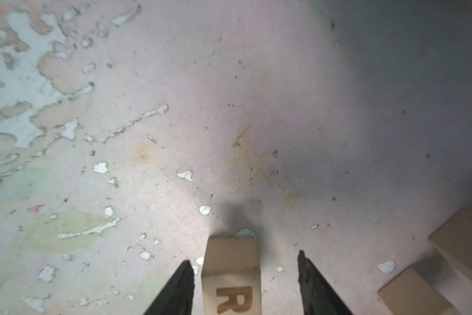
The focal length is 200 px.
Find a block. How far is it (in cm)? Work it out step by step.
Pixel: (230, 267)
Opposite edges: (201, 281), (260, 279)
Size in the image = sqrt((260 - 201)^2 + (281 - 279)^2) = 59 px
Real size: about 2.9 cm
Depth = focal length * real size / size in the image = 200 * 2.9 / 59 = 9.8 cm
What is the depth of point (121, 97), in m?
0.110
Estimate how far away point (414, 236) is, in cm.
13.5
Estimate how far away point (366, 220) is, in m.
0.131
